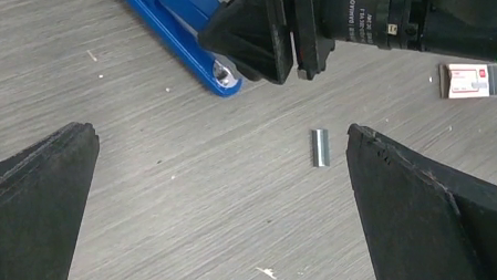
(1) What's the approach-axis offset to the stapler at <164, 10> from the fingertips?
Solution: Roughly 181 mm
(2) left/right distance from the fingertips to the stapler at <164, 10>
Solution: 46 mm to the left
